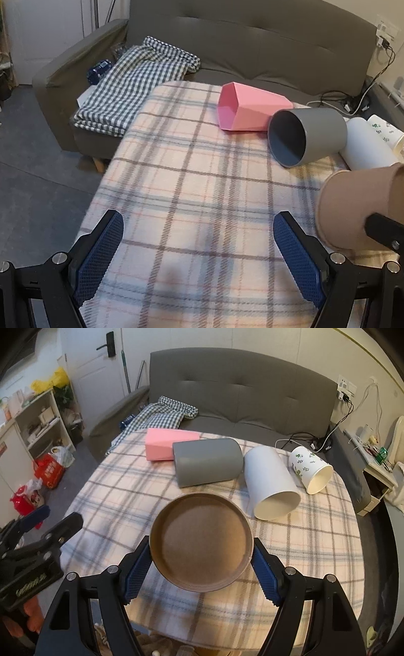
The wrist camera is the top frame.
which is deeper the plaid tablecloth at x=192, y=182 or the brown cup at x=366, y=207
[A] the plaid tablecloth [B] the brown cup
A
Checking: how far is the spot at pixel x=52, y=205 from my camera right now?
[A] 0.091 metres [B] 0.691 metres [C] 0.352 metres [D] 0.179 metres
B
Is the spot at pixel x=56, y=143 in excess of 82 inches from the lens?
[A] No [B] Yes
A
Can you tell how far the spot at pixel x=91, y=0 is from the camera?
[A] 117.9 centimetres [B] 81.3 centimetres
B
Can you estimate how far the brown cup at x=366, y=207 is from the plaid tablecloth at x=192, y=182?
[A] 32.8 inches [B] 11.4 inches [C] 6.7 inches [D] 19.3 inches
C
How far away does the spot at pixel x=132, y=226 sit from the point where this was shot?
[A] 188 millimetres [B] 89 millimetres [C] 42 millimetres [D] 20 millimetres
A
